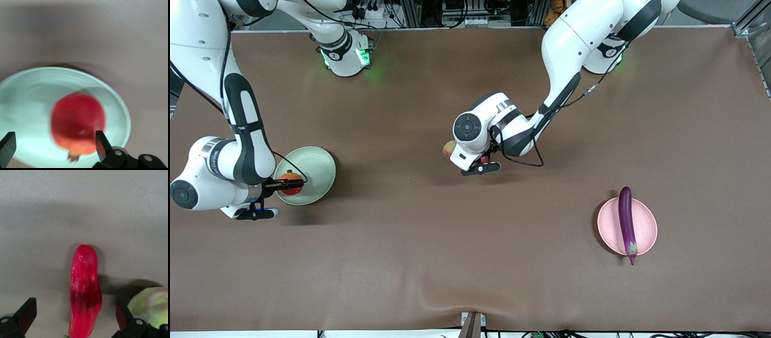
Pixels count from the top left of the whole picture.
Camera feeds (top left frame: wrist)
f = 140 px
need width of the pomegranate seen at (x=79, y=122)
Answer: 65 mm
